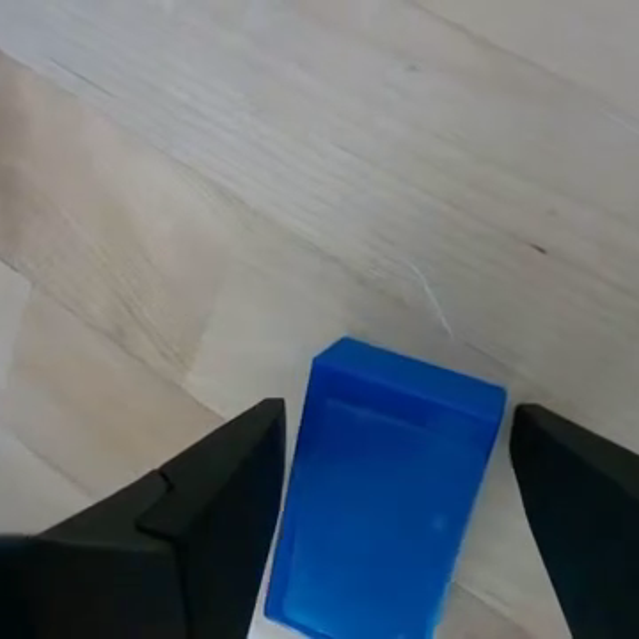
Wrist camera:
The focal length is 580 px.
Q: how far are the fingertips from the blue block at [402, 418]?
The gap is 0.017 m.
